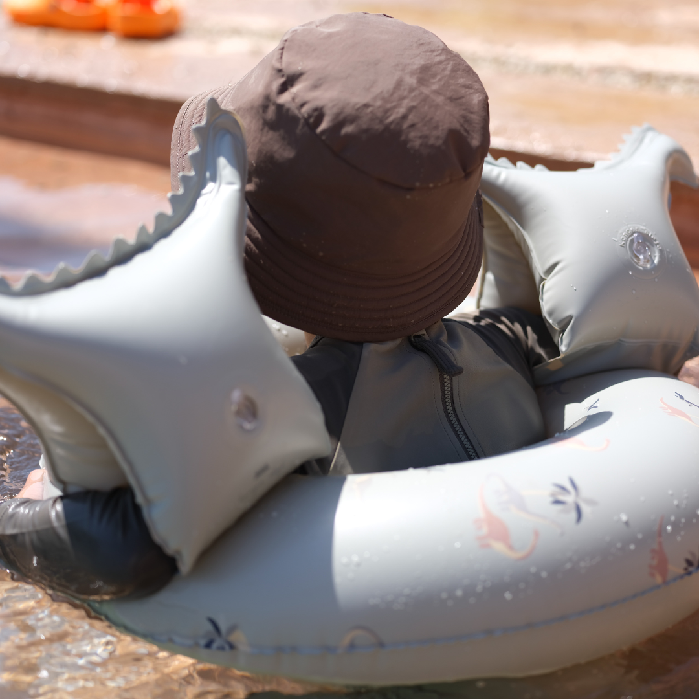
What's the distance to the zipper pull from the camera position, in centimetres? 99.3
i need the depth for the brown bucket hat
(in centimetres) 88.8
Depth of the zipper on wetsuit from the viewer, in centimetres? 100.2
Please tell me whether the surface at <505, 422> or the surface at <360, 126> is farther from the camera. surface at <505, 422>
